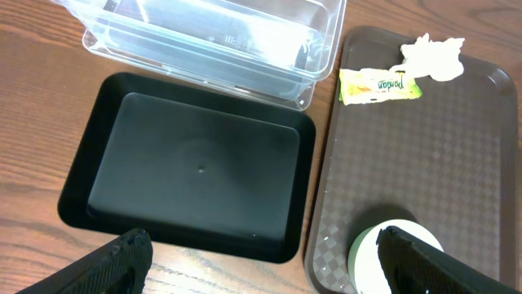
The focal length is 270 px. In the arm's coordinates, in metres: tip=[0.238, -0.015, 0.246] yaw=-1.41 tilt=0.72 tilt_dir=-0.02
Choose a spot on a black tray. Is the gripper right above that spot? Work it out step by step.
Black tray: at (189, 171)
Going straight down, the gripper lands at: (231, 221)
Error right in the picture ≈ -0.056 m
Error up in the picture ≈ 0.062 m
Picture right, in the arm's axes = (cos(yaw), sin(yaw)) = (cos(-1.41), sin(-1.41)) = (0.160, -0.987)
Picture up, in the arm's axes = (-sin(yaw), cos(yaw)) = (0.987, 0.160)
Move = error right × picture right + error up × picture up = -0.056 × (0.160, -0.987) + 0.062 × (0.987, 0.160) = (0.052, 0.065) m
Target = tip + move = (0.238, -0.015) + (0.052, 0.065) = (0.290, 0.050) m
Length of the move = √(0.052² + 0.065²) = 0.083 m
Lined up (within 0.02 m)? 0.083 ≥ 0.02, so no
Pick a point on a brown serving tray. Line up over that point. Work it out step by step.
Brown serving tray: at (421, 155)
Going straight down, the gripper lands at: (231, 221)
Error right in the picture ≈ 0.279 m
Error up in the picture ≈ 0.097 m
Picture right, in the arm's axes = (cos(yaw), sin(yaw)) = (cos(-1.41), sin(-1.41)) = (0.160, -0.987)
Picture up, in the arm's axes = (-sin(yaw), cos(yaw)) = (0.987, 0.160)
Move = error right × picture right + error up × picture up = 0.279 × (0.160, -0.987) + 0.097 × (0.987, 0.160) = (0.140, -0.260) m
Target = tip + move = (0.238, -0.015) + (0.140, -0.260) = (0.378, -0.275) m
Length of the move = √(0.140² + (-0.260)²) = 0.295 m
Lined up before moving (within 0.02 m)? 0.295 ≥ 0.02, so no
